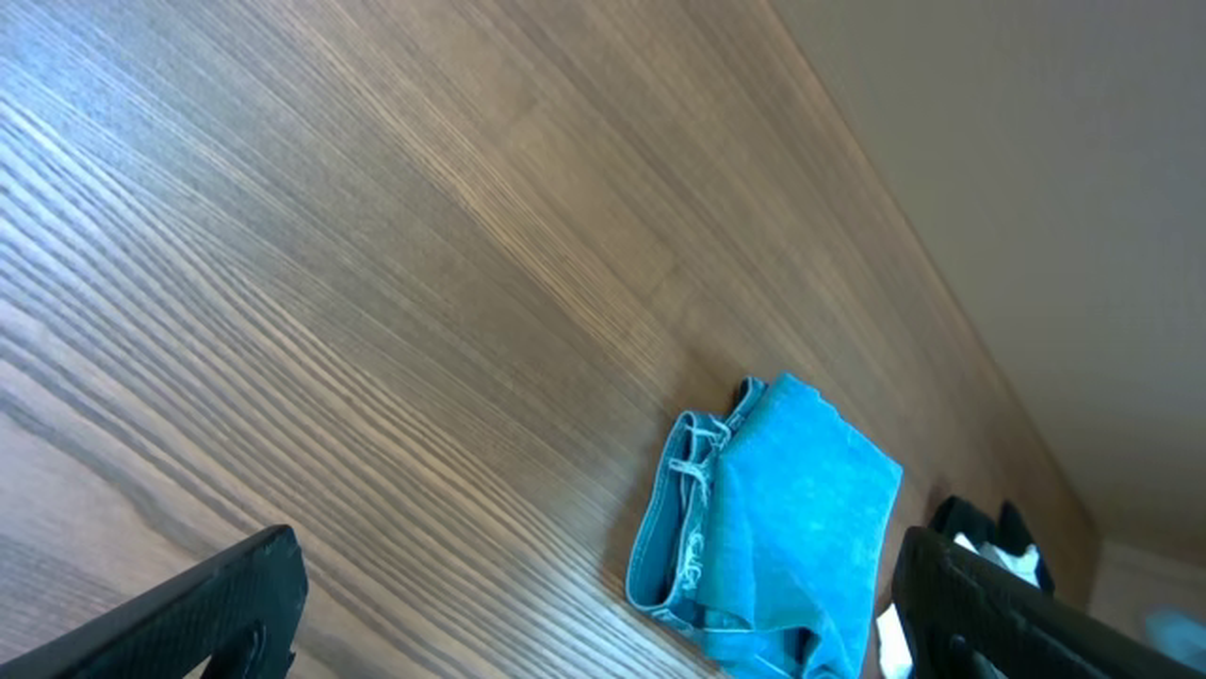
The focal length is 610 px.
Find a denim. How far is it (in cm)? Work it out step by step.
Position in the image: (760, 538)
Endpoints: (650, 502), (879, 549)
Apparent size = sqrt((879 - 650)^2 + (549 - 502)^2) = 234 px
Real size ≈ 18.8 cm
Distance = focal length * real size / apparent size = 610 * 18.8 / 234 = 49.0 cm
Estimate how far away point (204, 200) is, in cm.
31.5
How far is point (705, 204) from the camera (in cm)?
51.4
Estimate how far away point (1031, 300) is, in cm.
67.9
